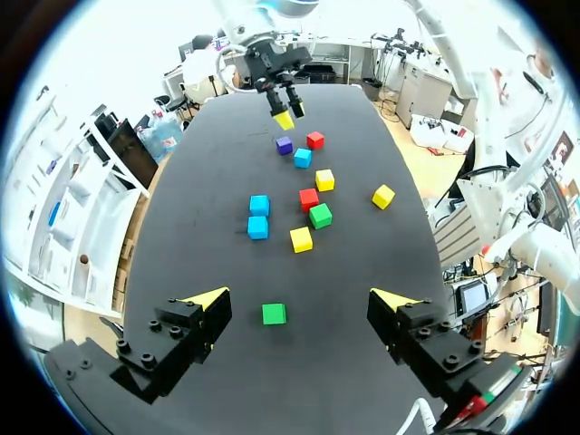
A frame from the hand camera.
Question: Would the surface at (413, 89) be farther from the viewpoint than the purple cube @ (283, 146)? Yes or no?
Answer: Yes

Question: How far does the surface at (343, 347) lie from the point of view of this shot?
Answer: 24.8 centimetres

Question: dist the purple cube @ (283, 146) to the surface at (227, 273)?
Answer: 30.4 centimetres

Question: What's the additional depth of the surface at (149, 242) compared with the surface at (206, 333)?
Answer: 27.8 centimetres

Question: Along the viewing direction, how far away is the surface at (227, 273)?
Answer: 31.6 centimetres

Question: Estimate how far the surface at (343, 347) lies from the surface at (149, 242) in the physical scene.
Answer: 46.2 centimetres

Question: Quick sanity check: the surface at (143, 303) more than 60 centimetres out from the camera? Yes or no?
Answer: No

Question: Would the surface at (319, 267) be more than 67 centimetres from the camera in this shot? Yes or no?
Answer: No

